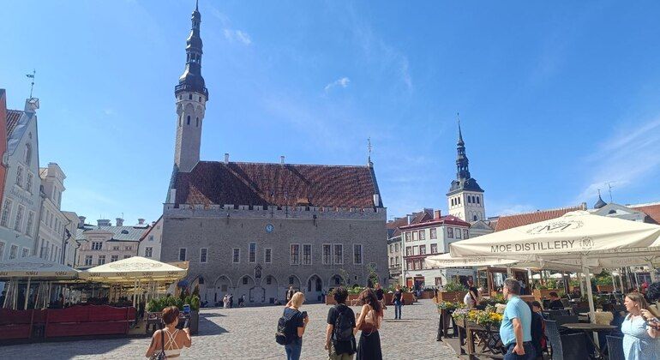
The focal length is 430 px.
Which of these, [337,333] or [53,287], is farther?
[53,287]

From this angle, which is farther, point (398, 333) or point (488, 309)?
point (398, 333)

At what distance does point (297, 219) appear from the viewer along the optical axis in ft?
142

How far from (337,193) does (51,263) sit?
3376cm

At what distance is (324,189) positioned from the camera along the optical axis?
46.1m

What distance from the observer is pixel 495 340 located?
801 cm

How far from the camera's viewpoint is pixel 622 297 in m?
16.1

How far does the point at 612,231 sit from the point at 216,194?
3971cm

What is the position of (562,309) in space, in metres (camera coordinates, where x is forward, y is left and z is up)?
(11.34, -6.10, -3.38)

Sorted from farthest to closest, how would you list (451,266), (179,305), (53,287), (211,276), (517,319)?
1. (211,276)
2. (53,287)
3. (179,305)
4. (451,266)
5. (517,319)

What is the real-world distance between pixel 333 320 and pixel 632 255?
766 cm

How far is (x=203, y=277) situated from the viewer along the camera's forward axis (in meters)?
39.5

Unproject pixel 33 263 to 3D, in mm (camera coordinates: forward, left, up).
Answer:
(13289, 9107, -2570)

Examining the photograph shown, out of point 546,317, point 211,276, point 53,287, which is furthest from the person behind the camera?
point 211,276

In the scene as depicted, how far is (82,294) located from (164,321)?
3758cm

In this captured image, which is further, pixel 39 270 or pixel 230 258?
pixel 230 258

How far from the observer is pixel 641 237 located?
244 inches

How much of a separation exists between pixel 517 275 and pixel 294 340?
74.8 ft

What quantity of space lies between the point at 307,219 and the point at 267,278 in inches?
274

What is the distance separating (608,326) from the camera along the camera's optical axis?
23.4 ft

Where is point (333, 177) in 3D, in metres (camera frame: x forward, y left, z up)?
(47.94, -0.43, 0.33)

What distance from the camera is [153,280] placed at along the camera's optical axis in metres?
17.7

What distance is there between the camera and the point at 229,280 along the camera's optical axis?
40031mm
